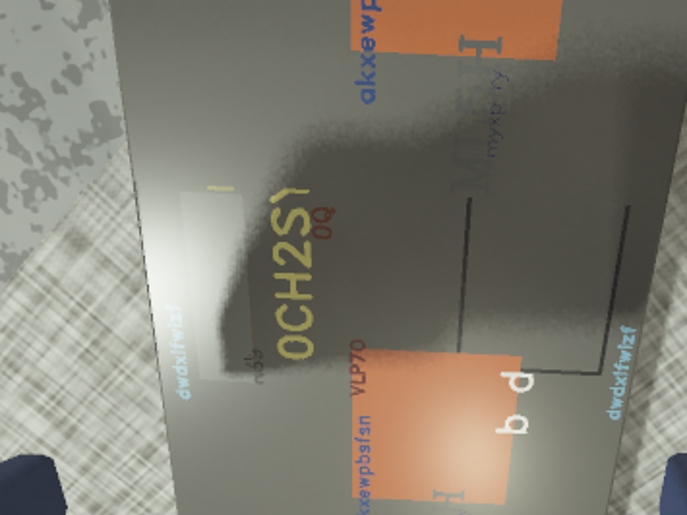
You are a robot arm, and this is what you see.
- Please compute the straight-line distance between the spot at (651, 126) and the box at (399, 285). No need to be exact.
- Estimated: 5 centimetres.
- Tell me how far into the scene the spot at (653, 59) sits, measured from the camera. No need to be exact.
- 9 centimetres.
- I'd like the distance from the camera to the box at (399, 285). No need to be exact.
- Depth: 11 centimetres.
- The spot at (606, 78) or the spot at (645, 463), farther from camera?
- That would be the spot at (645, 463).
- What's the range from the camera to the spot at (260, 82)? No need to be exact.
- Roughly 11 centimetres from the viewpoint.
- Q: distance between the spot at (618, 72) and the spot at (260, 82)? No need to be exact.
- Somewhere around 6 centimetres.
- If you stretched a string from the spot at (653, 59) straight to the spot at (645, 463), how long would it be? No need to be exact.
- About 10 centimetres apart.
